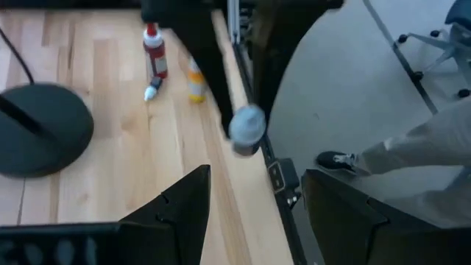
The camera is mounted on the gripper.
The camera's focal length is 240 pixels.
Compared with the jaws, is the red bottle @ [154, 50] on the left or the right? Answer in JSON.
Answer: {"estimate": "left"}
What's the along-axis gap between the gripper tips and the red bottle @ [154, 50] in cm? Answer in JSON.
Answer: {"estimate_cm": 31.2}
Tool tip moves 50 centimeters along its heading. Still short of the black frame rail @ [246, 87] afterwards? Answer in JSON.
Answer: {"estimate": false}
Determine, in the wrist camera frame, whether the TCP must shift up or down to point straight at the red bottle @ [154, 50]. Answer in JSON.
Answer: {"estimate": "up"}
